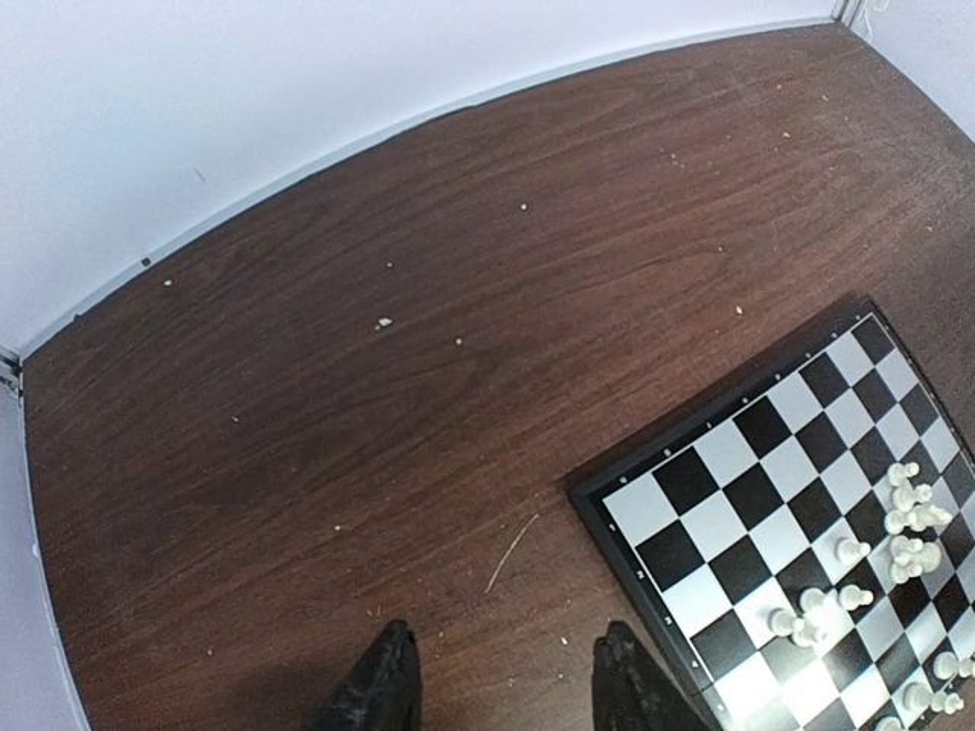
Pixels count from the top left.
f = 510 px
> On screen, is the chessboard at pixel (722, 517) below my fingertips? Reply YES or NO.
NO.
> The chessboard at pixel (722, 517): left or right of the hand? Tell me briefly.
I'd say right.
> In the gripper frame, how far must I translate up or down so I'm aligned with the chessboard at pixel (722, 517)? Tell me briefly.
Move 99 mm down.
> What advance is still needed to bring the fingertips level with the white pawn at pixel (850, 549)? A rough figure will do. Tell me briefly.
Looks like 130 mm.
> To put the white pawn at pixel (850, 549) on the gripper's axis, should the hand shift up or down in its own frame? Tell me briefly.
Move the gripper down.
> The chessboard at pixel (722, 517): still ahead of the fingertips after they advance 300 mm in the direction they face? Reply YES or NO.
NO
